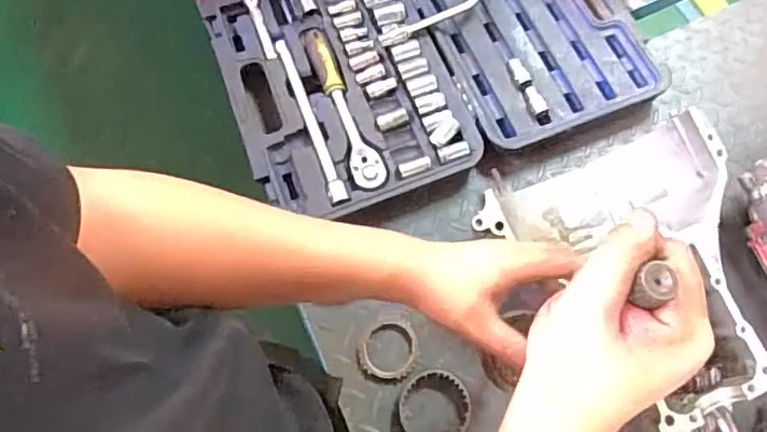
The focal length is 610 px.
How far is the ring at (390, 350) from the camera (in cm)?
69.5
